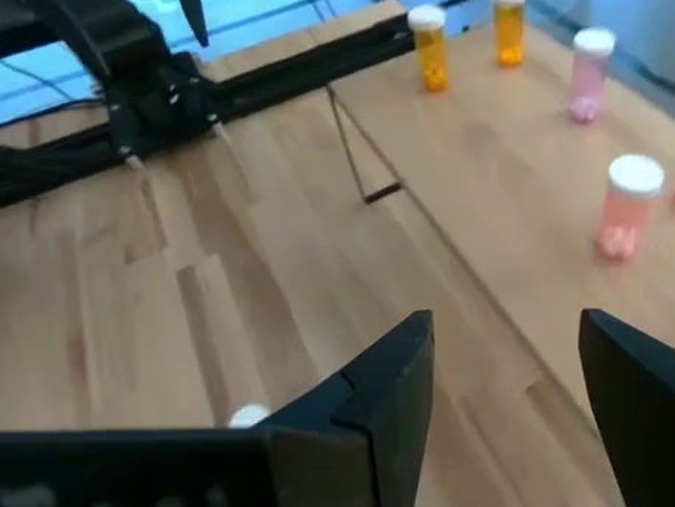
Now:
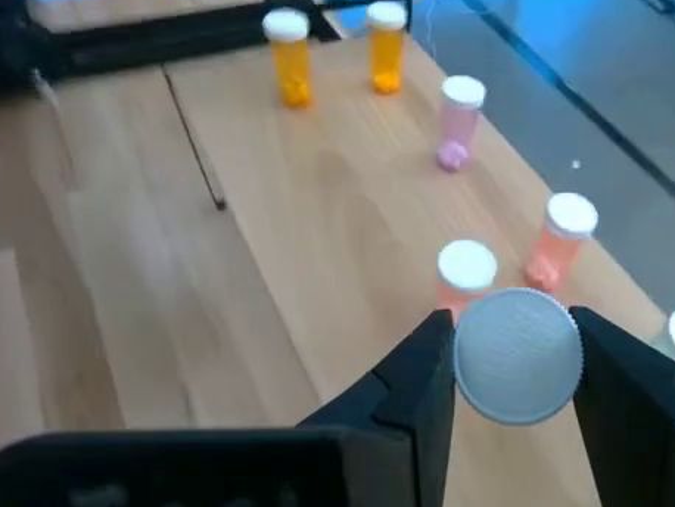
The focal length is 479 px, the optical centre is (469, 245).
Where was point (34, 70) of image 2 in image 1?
[209, 115]
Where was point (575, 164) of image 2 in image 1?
hidden
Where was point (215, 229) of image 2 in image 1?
[367, 220]
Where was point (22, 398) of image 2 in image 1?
[244, 365]
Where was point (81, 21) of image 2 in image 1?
[235, 73]
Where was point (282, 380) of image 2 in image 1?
[445, 341]
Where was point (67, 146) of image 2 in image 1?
[241, 170]
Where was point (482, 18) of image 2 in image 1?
[556, 22]
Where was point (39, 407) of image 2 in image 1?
[256, 372]
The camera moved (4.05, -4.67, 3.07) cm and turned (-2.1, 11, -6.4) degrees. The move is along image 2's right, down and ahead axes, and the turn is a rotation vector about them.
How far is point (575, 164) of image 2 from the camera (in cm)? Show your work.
In image 1: hidden, so can't triangulate
Estimated depth ≈ 183.0 cm
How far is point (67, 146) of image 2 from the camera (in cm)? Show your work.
In image 1: (241, 170)
Lens distortion: too large to triangulate
Estimated depth ≈ 47.7 cm
